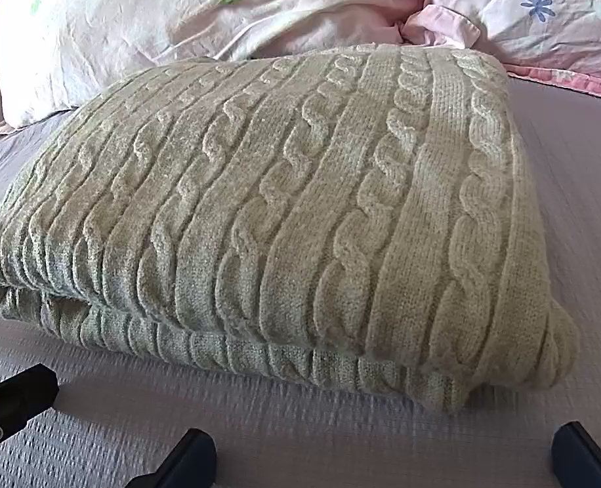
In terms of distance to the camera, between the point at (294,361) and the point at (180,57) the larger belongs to the point at (180,57).
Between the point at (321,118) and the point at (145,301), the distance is 3.1 in.
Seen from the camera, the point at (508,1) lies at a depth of 9.5 in.
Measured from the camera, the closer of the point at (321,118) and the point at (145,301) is the point at (145,301).
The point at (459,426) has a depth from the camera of 4.0 in.
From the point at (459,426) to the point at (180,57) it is 13.9 in.
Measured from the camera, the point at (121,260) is 4.2 in away.
